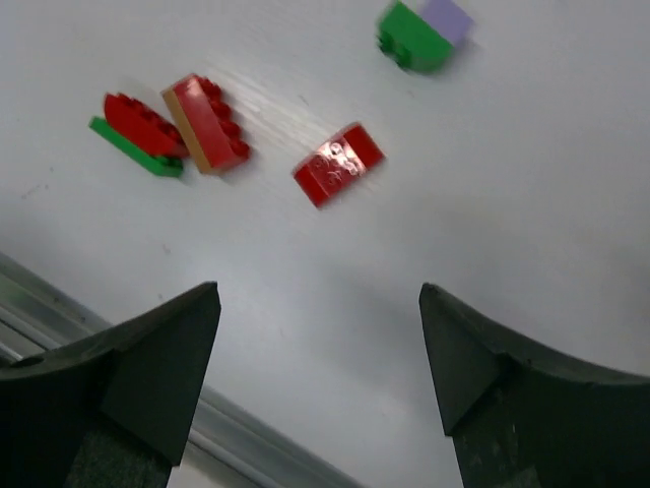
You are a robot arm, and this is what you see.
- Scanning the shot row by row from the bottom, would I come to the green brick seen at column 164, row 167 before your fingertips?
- No
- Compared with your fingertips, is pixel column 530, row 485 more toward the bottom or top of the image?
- Bottom
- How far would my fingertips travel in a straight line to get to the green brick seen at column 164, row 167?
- Around 0.193 m
